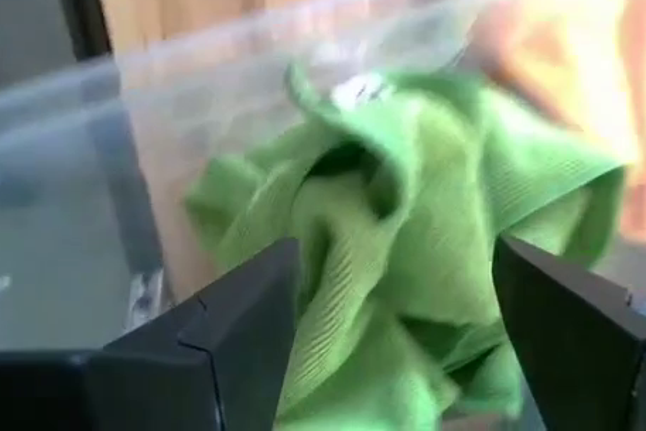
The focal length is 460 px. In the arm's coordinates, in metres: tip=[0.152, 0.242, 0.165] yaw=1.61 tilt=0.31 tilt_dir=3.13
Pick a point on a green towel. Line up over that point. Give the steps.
Green towel: pixel (410, 228)
Where the gripper would land: (391, 229)
Gap right in the image: about 0.009 m
Gap up in the image: about -0.002 m
Image right, in the arm's axes = (cos(yaw), sin(yaw)) = (cos(1.61), sin(1.61)) = (-0.039, 0.999)
Image up, in the arm's axes = (-sin(yaw), cos(yaw)) = (-0.999, -0.039)
Move = gap right * image right + gap up * image up = 0.009 * (-0.039, 0.999) + (-0.002) * (-0.999, -0.039) = (0.002, 0.009) m
Target = tip + move = (0.152, 0.242) + (0.002, 0.009) = (0.154, 0.251) m
Distance to move = sqrt(0.002^2 + 0.009^2) = 0.009 m
Lined up before the move (within 0.02 m)? 0.009 < 0.02, so yes
